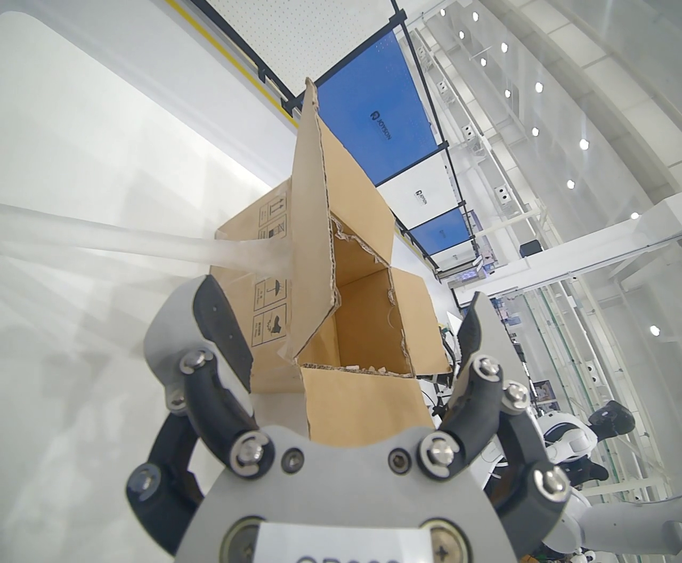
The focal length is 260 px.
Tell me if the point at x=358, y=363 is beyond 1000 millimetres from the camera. No.
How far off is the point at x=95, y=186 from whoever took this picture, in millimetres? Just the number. 263
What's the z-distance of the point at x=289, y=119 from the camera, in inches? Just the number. 86.1
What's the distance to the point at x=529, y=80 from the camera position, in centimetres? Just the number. 621.0
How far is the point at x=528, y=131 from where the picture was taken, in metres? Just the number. 6.812
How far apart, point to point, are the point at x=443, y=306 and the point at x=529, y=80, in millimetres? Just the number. 6494
